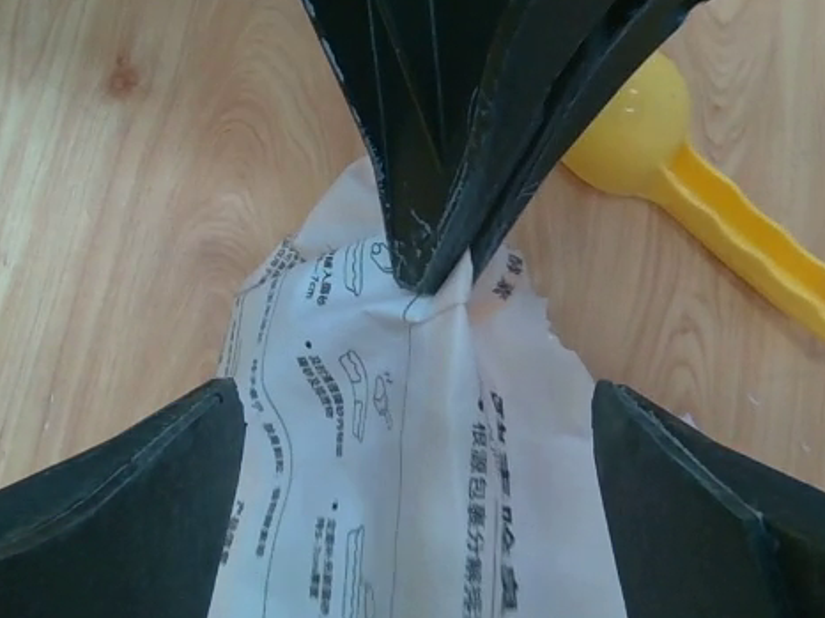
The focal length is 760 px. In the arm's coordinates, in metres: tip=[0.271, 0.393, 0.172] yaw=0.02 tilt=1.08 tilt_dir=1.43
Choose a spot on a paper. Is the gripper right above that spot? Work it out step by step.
Paper: pixel (452, 516)
Going straight down, the gripper lands at: (356, 413)
Gap right in the image ≈ 0.014 m
Gap up in the image ≈ -0.021 m
Image right, in the arm's axes = (cos(yaw), sin(yaw)) = (cos(0.02), sin(0.02)) = (1.000, 0.020)
Image up, in the arm's axes = (-sin(yaw), cos(yaw)) = (-0.020, 1.000)
Move = gap right × image right + gap up × image up = 0.014 × (1.000, 0.020) + (-0.021) × (-0.020, 1.000) = (0.014, -0.021) m
Target = tip + move = (0.271, 0.393) + (0.014, -0.021) = (0.285, 0.372) m
Length of the move = √(0.014² + (-0.021)²) = 0.025 m
Lined up (within 0.02 m)? 0.025 ≥ 0.02, so no
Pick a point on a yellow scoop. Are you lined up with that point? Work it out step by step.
Yellow scoop: pixel (634, 156)
Going straight down, the gripper lands at: (356, 413)
Gap right in the image ≈ 0.134 m
Gap up in the image ≈ 0.112 m
Image right, in the arm's axes = (cos(yaw), sin(yaw)) = (cos(0.02), sin(0.02)) = (1.000, 0.020)
Image up, in the arm's axes = (-sin(yaw), cos(yaw)) = (-0.020, 1.000)
Move = gap right × image right + gap up × image up = 0.134 × (1.000, 0.020) + 0.112 × (-0.020, 1.000) = (0.132, 0.115) m
Target = tip + move = (0.271, 0.393) + (0.132, 0.115) = (0.403, 0.508) m
Length of the move = √(0.132² + 0.115²) = 0.175 m
Lined up (within 0.02 m)? 0.175 ≥ 0.02, so no
